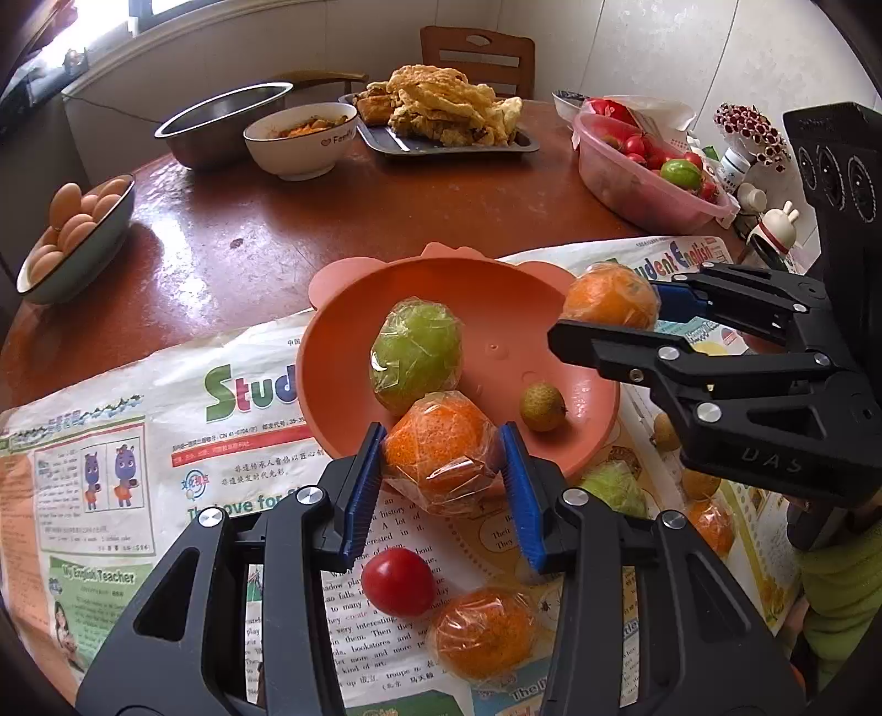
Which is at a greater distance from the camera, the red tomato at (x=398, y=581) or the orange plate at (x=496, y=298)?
The orange plate.

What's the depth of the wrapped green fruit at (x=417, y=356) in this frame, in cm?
13.8cm.

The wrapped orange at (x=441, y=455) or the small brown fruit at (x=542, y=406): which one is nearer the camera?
The wrapped orange.

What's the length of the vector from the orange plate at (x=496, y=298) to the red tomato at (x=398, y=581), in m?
0.156m.

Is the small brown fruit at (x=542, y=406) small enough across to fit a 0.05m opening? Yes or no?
Yes.

